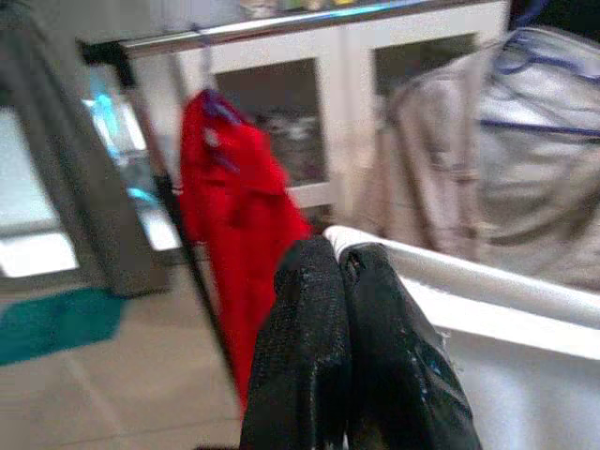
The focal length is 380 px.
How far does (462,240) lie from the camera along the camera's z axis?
558 millimetres

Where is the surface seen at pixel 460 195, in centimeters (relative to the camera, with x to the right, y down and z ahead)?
(22.5, -4.2, 52.7)

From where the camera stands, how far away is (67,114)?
1.11 m

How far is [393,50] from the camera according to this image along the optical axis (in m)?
0.88

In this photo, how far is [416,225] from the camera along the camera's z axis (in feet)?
2.10

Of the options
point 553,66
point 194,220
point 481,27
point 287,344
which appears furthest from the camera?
point 481,27

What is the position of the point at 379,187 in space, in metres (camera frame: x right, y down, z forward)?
(0.148, -0.070, 0.710)

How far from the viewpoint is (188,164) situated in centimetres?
53.6

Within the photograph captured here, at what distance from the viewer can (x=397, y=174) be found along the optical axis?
0.64 meters

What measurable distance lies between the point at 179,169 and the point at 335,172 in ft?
1.68

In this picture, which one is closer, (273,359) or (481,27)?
(273,359)

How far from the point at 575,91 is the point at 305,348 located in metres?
0.55

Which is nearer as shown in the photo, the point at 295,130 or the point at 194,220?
the point at 194,220

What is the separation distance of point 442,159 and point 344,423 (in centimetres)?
52.8

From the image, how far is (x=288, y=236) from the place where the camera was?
50.7 centimetres

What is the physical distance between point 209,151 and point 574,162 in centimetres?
47.8

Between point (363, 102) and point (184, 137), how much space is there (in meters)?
0.52

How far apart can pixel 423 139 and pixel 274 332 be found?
0.55 m

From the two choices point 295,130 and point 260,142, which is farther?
point 295,130

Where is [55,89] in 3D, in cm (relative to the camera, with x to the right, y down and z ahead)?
(-70.3, -39.3, 108.7)

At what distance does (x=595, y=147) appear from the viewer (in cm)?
45.1

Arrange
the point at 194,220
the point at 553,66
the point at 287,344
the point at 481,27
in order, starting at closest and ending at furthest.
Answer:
the point at 287,344 → the point at 553,66 → the point at 194,220 → the point at 481,27

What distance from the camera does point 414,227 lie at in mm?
643
